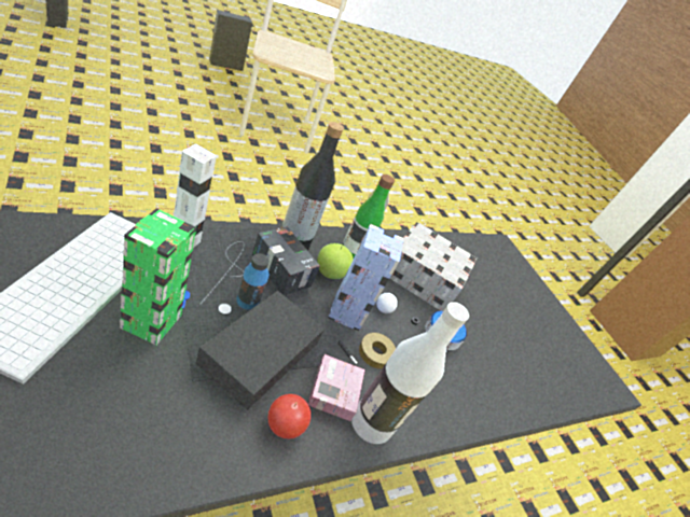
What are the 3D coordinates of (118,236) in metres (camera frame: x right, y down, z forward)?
(-0.429, -0.042, 0.868)

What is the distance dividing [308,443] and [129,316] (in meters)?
0.346

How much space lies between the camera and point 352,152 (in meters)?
2.905

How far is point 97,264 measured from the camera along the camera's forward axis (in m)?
0.806

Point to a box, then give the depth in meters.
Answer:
[432,266], 1.025 meters

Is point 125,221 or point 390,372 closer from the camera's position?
point 390,372

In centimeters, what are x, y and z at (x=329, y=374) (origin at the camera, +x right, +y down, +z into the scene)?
(-2.7, 19.9, 78.9)

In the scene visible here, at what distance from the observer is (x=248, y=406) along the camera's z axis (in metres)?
0.715

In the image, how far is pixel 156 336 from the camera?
0.737 metres

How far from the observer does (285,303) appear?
33.27 inches

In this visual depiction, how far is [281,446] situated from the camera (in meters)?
0.702

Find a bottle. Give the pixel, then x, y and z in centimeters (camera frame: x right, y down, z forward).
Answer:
[369, 214], at (5.1, -9.2, 97.0)

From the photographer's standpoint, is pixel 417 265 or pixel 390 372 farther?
pixel 417 265

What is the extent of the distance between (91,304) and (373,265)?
18.61 inches

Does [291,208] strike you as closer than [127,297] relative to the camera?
No

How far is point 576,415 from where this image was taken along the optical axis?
964 mm

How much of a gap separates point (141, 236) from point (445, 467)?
1.307 meters

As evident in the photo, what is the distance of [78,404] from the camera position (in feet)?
2.119

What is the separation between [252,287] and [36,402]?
0.355 meters
